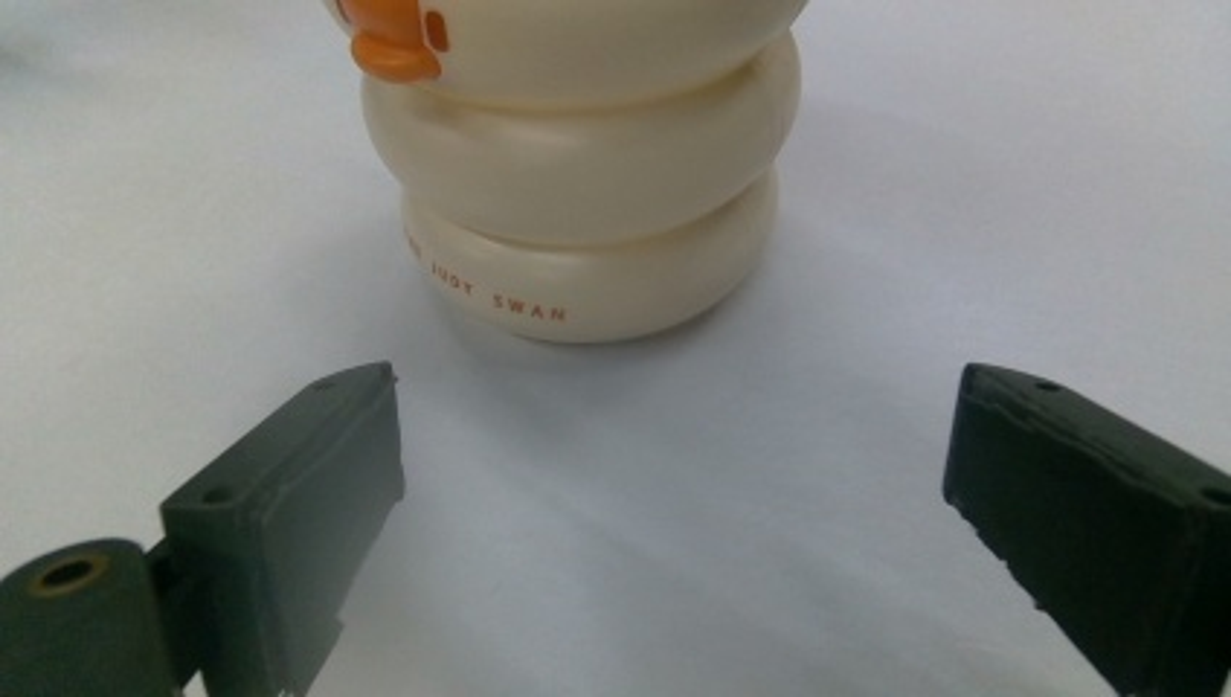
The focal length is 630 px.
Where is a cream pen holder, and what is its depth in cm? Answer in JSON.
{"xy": [582, 175], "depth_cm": 11.8}
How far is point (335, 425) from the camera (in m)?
0.076
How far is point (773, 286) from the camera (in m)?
0.175
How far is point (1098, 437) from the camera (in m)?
0.069
